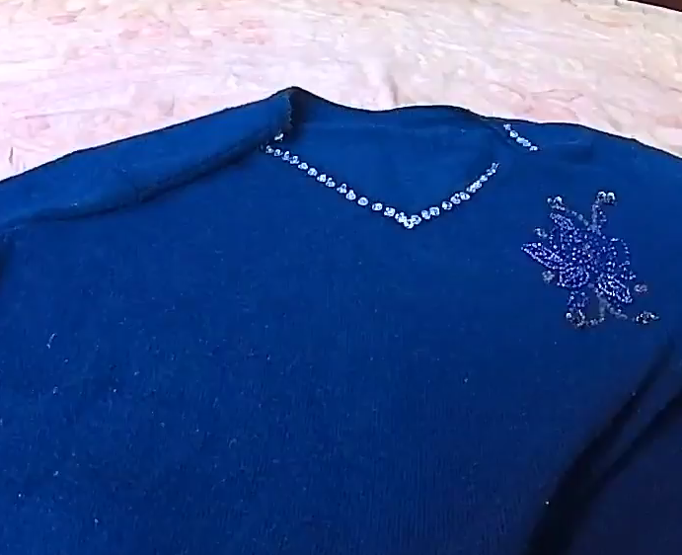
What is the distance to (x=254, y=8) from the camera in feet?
2.114

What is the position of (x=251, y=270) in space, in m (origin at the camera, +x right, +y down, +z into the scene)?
(-0.037, -0.003, 0.309)

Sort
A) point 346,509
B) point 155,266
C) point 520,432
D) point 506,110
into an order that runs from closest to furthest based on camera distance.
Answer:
point 346,509
point 520,432
point 155,266
point 506,110

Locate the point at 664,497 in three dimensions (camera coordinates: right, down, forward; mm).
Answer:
(112, 68, 225)

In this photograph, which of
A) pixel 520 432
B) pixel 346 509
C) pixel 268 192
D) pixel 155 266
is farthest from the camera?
pixel 268 192

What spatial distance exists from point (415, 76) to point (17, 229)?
1.018 feet

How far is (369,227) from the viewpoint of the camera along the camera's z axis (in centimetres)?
34.3

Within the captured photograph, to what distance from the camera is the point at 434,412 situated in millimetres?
247

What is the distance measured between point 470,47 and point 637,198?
0.820 ft

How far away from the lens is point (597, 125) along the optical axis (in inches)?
18.90

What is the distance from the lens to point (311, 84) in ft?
1.604

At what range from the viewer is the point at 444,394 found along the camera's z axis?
0.255 meters

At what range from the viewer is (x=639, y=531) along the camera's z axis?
0.702ft

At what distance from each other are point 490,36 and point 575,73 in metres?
0.092

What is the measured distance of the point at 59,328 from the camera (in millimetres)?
271

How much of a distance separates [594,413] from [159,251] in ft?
0.624

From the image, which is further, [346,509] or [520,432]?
[520,432]

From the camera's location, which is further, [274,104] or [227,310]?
[274,104]

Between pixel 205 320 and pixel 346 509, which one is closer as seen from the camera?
pixel 346 509

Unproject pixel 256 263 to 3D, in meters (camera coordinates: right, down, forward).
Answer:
(-0.036, -0.006, 0.312)

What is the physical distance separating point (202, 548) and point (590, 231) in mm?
256

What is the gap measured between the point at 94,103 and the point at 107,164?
0.374ft

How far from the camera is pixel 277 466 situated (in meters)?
0.222
